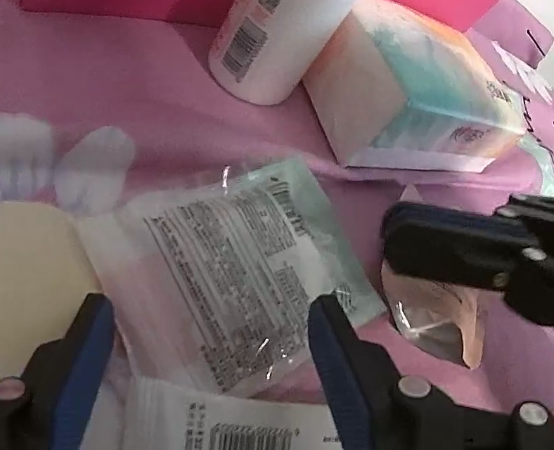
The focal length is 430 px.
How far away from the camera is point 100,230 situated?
0.130 meters

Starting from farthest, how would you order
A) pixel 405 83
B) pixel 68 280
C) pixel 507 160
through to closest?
1. pixel 507 160
2. pixel 405 83
3. pixel 68 280

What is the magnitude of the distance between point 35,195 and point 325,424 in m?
0.117

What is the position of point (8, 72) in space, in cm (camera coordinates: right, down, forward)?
(-10.2, -5.9, 13.6)

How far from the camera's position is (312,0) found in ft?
0.486

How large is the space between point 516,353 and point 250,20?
0.217 metres

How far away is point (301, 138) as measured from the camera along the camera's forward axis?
19.5 cm

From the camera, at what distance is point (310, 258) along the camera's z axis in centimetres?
15.6

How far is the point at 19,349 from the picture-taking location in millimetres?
101

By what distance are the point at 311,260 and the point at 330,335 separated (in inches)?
2.13

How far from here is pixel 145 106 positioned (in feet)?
0.526

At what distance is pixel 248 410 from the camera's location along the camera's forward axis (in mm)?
116

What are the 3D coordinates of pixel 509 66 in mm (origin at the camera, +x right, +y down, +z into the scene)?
(298, -188, 459)

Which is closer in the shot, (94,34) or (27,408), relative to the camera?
(27,408)

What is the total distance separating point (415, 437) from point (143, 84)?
0.522ft

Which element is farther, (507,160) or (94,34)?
(507,160)

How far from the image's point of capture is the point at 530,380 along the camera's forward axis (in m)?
0.206

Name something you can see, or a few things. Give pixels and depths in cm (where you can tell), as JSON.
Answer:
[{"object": "clear packet", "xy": [228, 268]}, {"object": "pink pouch", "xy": [439, 318], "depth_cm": 17.2}]
